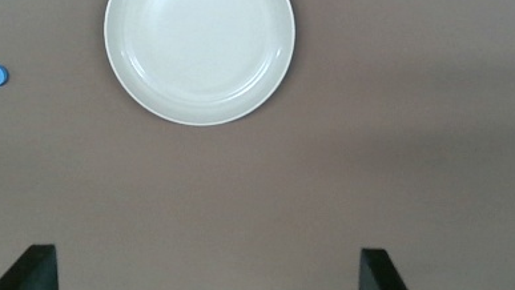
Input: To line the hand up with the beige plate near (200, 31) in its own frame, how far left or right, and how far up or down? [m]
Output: Aligning the claw with the beige plate near (200, 31) in the gripper's own frame takes 0.035 m left and 0.058 m up.
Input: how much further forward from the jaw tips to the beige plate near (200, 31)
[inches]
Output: Along the tool axis, the beige plate near (200, 31) sits beyond the tool tip by 15.7 in.
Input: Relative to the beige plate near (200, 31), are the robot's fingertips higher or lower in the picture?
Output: The robot's fingertips are lower in the picture.
